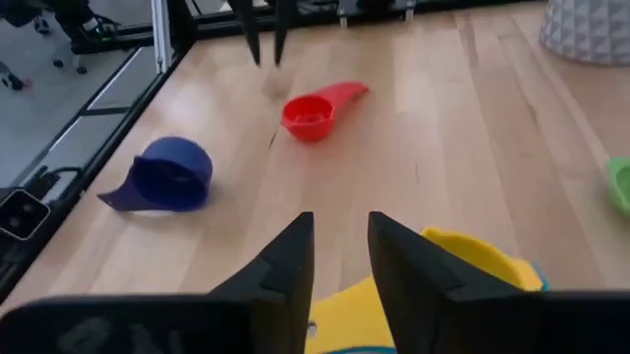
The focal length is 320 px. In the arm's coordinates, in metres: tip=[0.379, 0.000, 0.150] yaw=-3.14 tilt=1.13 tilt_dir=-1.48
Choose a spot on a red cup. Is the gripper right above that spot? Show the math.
Red cup: at (307, 116)
Going straight down, the gripper lands at: (366, 332)
Gap right in the picture ≈ -0.045 m
Gap up in the picture ≈ 0.254 m
Picture right, in the arm's axes = (cos(yaw), sin(yaw)) = (cos(-3.14), sin(-3.14)) = (-1.000, -0.002)
Picture up, in the arm's axes = (-sin(yaw), cos(yaw)) = (0.002, -1.000)
Move = gap right · picture right + gap up · picture up = -0.045 · (-1.000, -0.002) + 0.254 · (0.002, -1.000) = (0.046, -0.254) m
Target = tip + move = (0.379, 0.000) + (0.046, -0.254) = (0.425, -0.254) m
Length of the move = √(0.046² + (-0.254)²) = 0.258 m
Lined up (within 0.02 m)? 0.258 ≥ 0.02, so no
